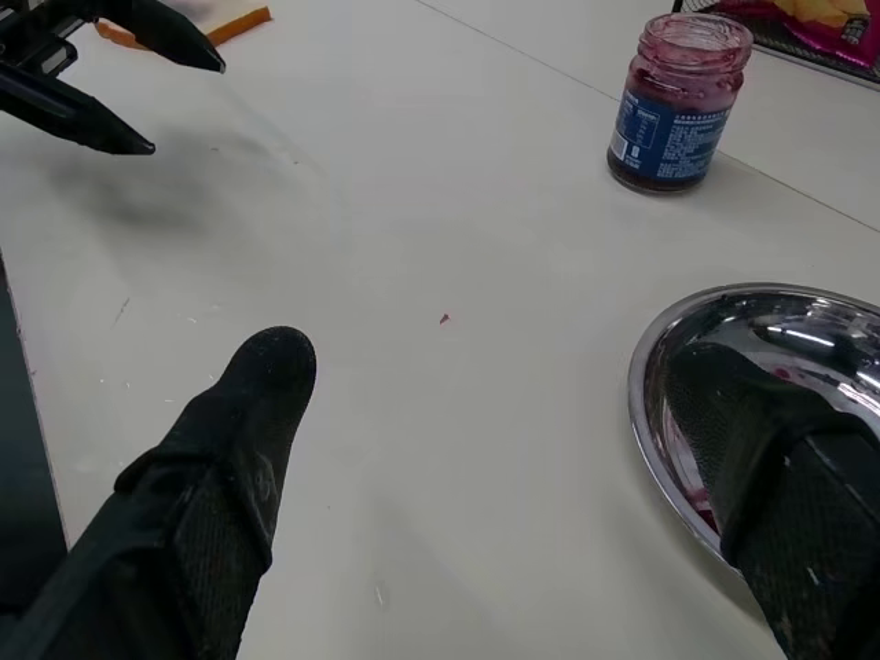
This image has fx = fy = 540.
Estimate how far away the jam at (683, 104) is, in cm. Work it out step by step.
Actual size ≈ 5.3 cm
Edge pixels: (626, 82), (724, 120)
Size in the image = √((724 - 626)² + (120 - 82)²) = 105 px
Depth = focal length × actual size / size in the image = 540 × 5.3 / 105 = 27.3 cm
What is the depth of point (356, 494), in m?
0.195
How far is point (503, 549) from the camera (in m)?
0.181
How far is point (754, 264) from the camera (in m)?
0.269
